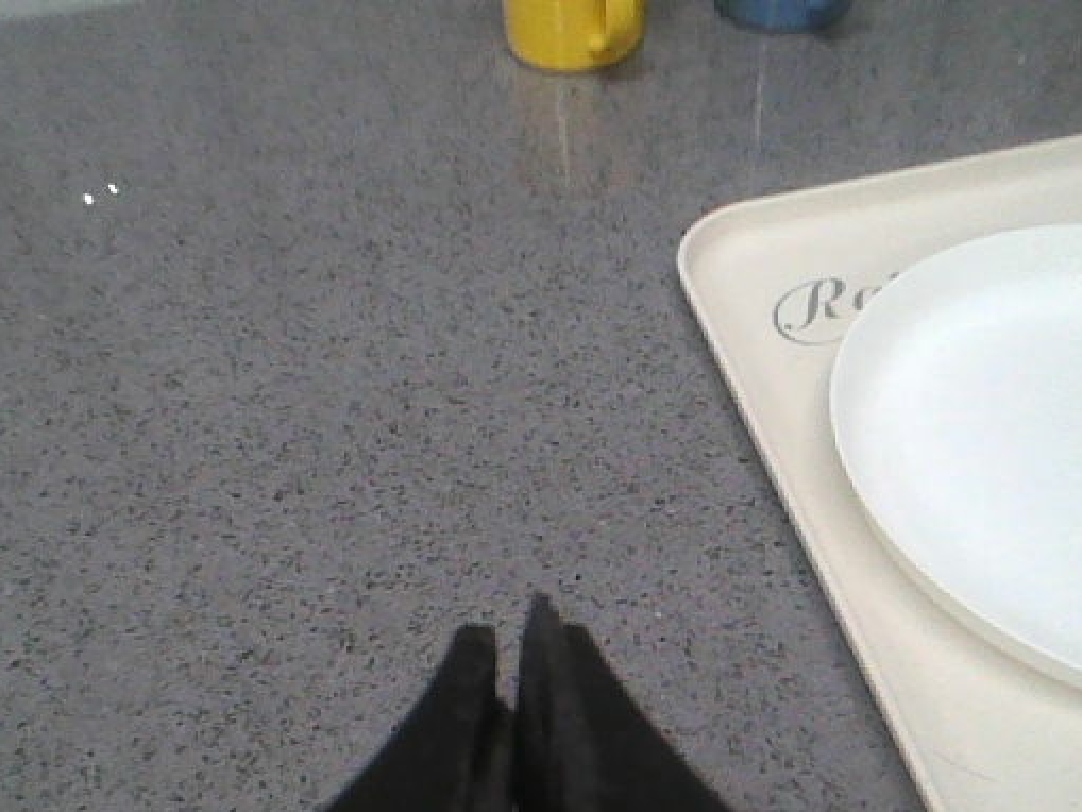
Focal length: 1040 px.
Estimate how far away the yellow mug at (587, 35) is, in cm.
50.4
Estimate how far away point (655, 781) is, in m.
0.084
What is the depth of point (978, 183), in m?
0.412
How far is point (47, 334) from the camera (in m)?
0.402
